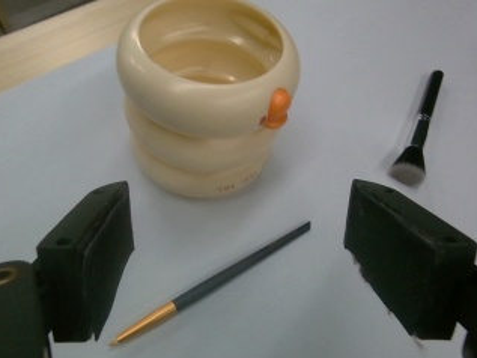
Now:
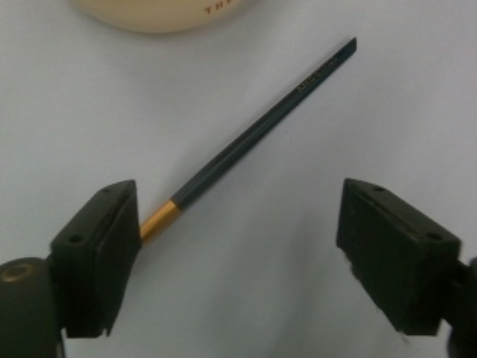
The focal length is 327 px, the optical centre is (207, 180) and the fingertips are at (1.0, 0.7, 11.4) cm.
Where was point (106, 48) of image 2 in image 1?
[152, 198]
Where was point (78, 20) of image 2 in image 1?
[141, 179]
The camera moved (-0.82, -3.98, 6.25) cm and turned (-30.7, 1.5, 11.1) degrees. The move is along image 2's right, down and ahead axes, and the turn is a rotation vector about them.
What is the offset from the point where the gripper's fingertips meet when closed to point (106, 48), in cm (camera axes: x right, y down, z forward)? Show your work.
Same point in image 1: (152, 198)
Lens distortion: small
With the camera's turn undone = (152, 198) rotated by (30.7, -1.5, -11.1) degrees = (122, 24)
Shift in y = 24 − 48 = -24 px
Pixels from centre = 24 − 180 = -156 px
Depth = (focal length × move down − pixels from centre × move ahead) / shift = (327 × (-3.98) − (-156) × 6.25) / (-24) = (-1301.46 − (-975)) / (-24) = -326.46 / (-24) = 13.6 cm
Right of the camera = (x − centre x) × depth / focal length = (106 − 207) × 13.6 / 327 = -4.2 cm
Down from the camera = (y − centre y) × depth / focal length = (48 − 180) × 13.6 / 327 = -5.5 cm
Offset = (right, down, depth) − fingertips = (-4.2, -5.5, 13.6) − (1.0, 0.7, 11.4) = (-5.2, -6.2, 2.2) cm
Would the fingertips close on that exact spot? no
